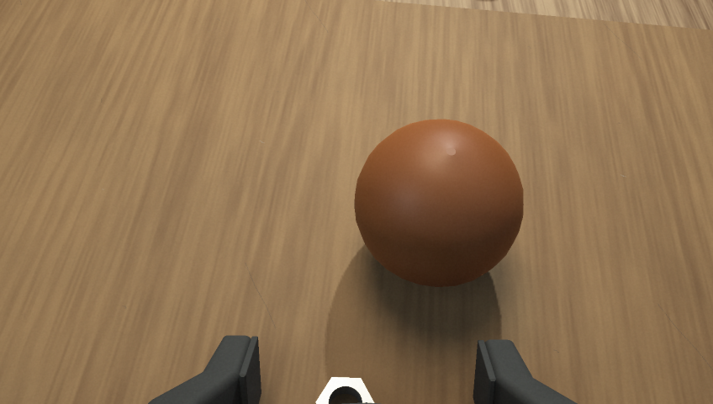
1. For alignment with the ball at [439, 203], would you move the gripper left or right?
It's right for the ball at [439, 203].
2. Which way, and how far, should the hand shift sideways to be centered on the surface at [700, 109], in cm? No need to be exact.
Close to 15 cm right.
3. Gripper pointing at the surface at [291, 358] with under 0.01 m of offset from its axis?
no
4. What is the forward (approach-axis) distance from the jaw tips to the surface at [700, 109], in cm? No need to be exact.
Around 11 cm forward.
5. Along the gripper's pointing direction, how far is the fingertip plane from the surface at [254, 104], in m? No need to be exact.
About 0.10 m along the axis.
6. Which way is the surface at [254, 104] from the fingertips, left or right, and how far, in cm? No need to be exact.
It's 5 cm left.
